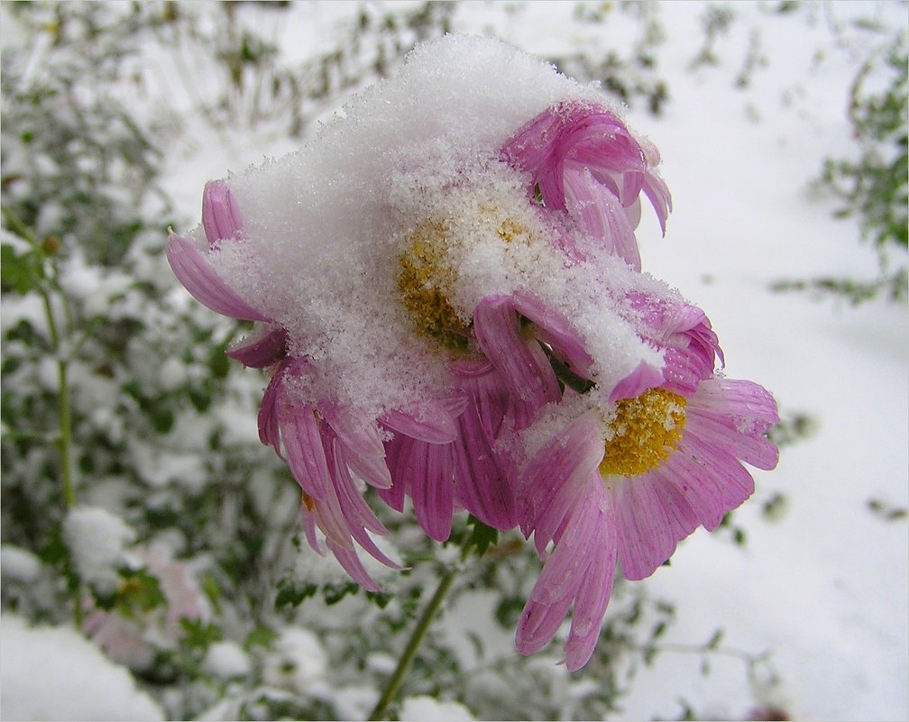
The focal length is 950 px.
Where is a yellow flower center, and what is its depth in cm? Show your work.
Pixel: (441, 277)
Edge pixels: (419, 332), (482, 208)
Span in the image = sqrt((482 - 419)**2 + (332 - 208)**2) = 139 px
True span ~ 2.6 cm
Depth = focal length * true span / span in the image = 950 * 2.6 / 139 = 17.8 cm
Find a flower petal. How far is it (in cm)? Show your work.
Pixel: (206, 280)
Edge pixels: (167, 243), (267, 320)
Span in the image = sqrt((267 - 167)**2 + (320 - 243)**2) = 126 px
True span ~ 2.4 cm
Depth = focal length * true span / span in the image = 950 * 2.4 / 126 = 18.1 cm
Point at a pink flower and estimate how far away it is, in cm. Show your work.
Pixel: (637, 481)
Edge pixels: (517, 642), (718, 351)
Span in the image = sqrt((718 - 517)**2 + (642 - 351)**2) = 354 px
True span ~ 6.7 cm
Depth = focal length * true span / span in the image = 950 * 6.7 / 354 = 18.0 cm
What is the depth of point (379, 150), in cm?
18.6
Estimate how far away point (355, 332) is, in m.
0.18
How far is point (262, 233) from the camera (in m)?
0.19
